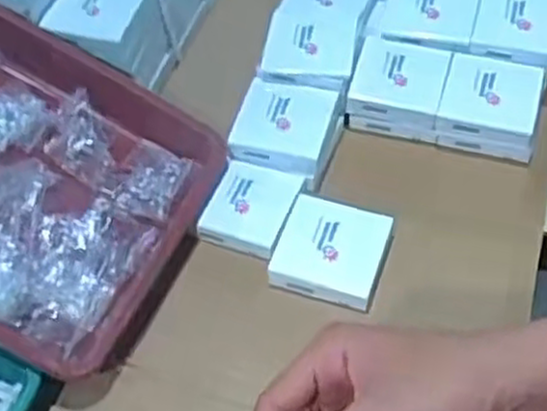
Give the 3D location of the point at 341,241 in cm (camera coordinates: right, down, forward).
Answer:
(5.6, 3.0, 64.0)

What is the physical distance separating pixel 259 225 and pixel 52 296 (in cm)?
18.2

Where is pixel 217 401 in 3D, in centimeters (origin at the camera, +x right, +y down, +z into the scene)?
(-4.3, 15.2, 59.4)

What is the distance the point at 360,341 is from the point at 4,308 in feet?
1.083

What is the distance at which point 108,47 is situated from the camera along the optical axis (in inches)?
27.36

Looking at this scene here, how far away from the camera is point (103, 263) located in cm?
64.7

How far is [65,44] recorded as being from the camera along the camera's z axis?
0.688 meters

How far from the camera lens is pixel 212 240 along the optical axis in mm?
673

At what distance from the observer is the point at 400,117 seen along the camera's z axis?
723 mm

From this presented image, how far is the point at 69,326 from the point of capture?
0.614 meters

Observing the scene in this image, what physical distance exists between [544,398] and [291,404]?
118 millimetres

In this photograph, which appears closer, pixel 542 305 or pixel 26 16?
pixel 26 16

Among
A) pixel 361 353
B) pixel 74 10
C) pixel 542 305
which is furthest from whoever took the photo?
pixel 542 305

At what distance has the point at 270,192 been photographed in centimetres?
68.2

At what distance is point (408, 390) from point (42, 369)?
308 millimetres

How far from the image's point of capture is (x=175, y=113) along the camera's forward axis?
689mm

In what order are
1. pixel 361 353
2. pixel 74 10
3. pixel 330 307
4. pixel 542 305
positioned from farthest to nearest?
pixel 542 305 > pixel 74 10 > pixel 330 307 > pixel 361 353

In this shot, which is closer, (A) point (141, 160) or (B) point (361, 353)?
(B) point (361, 353)

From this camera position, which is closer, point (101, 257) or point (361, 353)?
point (361, 353)

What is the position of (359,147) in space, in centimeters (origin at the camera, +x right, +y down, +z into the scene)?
(8.7, -5.9, 78.2)

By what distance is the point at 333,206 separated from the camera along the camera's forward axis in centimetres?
66.1

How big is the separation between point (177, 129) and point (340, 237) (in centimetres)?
18.2

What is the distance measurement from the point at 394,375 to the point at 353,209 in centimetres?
29.8
